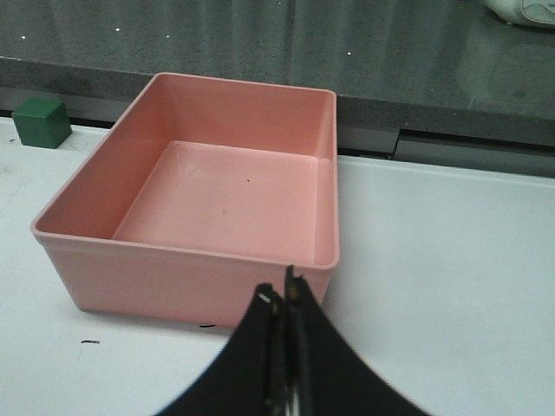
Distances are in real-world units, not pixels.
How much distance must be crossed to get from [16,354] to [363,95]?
19.18 inches

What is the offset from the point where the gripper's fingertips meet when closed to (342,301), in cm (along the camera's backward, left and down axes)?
(-30.7, -6.4, 7.0)

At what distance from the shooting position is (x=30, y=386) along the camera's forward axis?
33.7 cm

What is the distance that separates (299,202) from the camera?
538 millimetres

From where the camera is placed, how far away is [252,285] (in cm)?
33.9

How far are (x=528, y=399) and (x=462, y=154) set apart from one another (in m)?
0.358

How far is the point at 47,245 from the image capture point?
33.2 centimetres

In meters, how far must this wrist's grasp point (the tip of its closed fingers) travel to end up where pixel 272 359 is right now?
0.037

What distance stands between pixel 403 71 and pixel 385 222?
27.6 centimetres

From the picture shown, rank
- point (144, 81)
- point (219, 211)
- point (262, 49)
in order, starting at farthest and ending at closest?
point (262, 49) > point (144, 81) > point (219, 211)

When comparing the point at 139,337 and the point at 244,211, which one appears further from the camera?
the point at 244,211

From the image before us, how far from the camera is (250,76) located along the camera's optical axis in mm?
610

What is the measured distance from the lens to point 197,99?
58.2 centimetres

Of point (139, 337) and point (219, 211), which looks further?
point (219, 211)

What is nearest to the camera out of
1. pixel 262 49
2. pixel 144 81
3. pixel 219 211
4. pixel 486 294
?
pixel 486 294

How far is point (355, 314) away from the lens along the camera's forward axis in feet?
1.353

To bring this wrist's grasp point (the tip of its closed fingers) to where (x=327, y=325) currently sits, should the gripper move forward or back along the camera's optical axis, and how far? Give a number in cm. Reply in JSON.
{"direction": "back", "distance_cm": 2.8}

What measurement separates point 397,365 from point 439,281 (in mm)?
119

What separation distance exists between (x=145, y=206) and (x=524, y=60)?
675 millimetres

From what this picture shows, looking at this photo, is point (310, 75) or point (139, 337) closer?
point (139, 337)

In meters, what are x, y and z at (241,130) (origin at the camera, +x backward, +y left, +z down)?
(-0.606, 0.047, -0.096)

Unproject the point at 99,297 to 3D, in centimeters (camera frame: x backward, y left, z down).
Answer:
(-37.4, 15.3, 8.7)

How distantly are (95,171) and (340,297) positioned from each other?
0.270 metres

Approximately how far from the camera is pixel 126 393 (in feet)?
1.107

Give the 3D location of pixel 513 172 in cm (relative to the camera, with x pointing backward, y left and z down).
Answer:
(-63.0, -35.0, -3.7)

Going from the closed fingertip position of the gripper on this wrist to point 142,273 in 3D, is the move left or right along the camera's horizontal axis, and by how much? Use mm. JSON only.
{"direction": "left", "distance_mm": 109}

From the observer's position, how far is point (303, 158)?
61.6 centimetres
